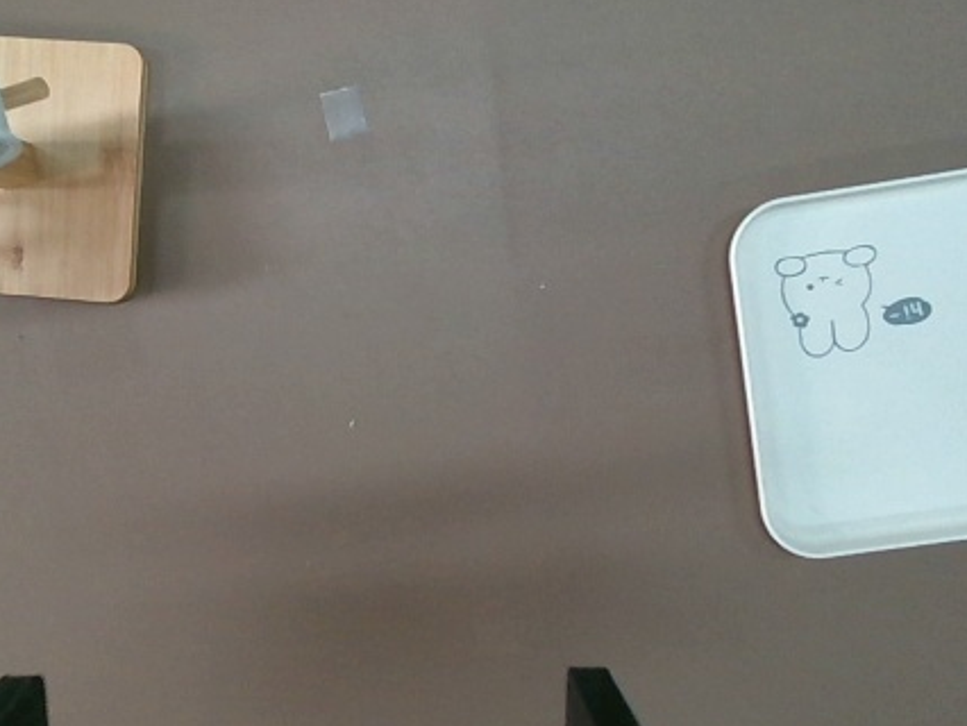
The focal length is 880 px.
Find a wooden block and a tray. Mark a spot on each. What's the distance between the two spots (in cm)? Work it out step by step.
Wooden block: pixel (55, 237), depth ≈ 55.4 cm
Tray: pixel (913, 309), depth ≈ 52.4 cm
Difference in the image plane ≈ 52.7 cm
Depth difference = 55.4 - 52.4 = 3.0 cm
Distance = √(difference in the image plane² + depth difference²) = √(52.7² + 3.0²) = 52.8 cm
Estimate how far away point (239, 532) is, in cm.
56.6
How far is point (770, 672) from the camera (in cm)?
54.7
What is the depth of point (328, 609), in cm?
56.5
